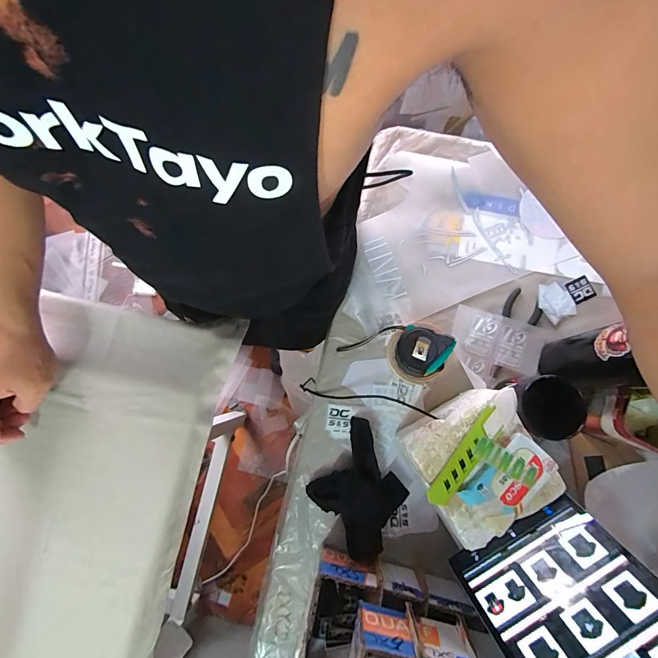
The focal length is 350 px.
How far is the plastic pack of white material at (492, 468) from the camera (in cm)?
45.3
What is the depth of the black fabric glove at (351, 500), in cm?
49.2
